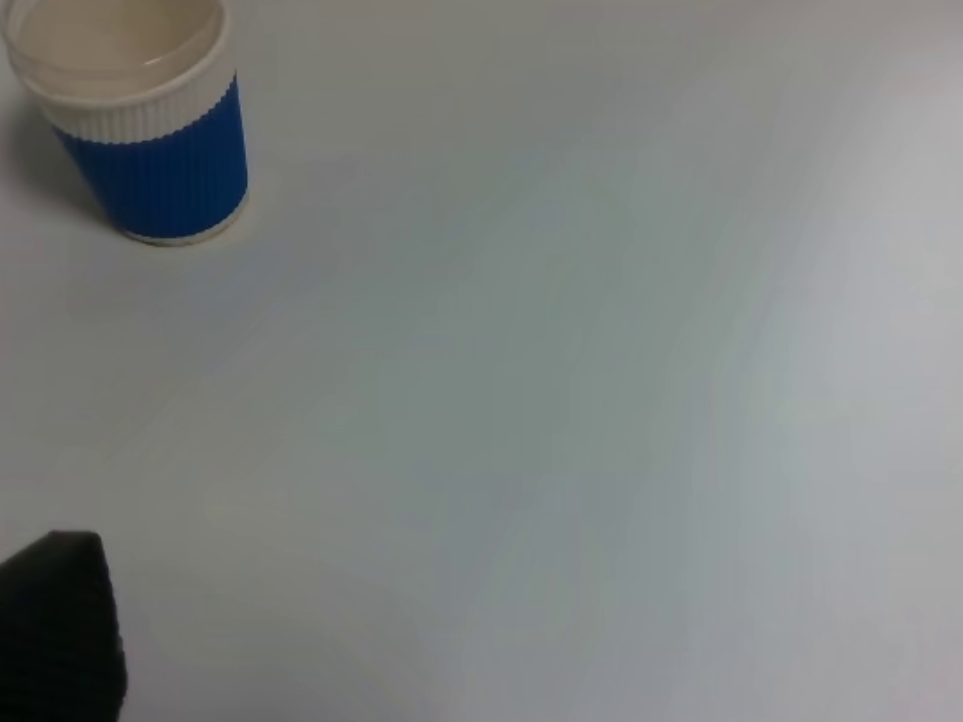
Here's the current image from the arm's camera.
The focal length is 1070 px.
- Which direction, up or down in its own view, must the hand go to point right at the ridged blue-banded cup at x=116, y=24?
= up
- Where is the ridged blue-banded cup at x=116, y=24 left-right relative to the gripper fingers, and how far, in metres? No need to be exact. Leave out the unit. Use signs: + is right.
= -0.15
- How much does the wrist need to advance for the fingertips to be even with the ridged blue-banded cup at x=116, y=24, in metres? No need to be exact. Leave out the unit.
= 0.30
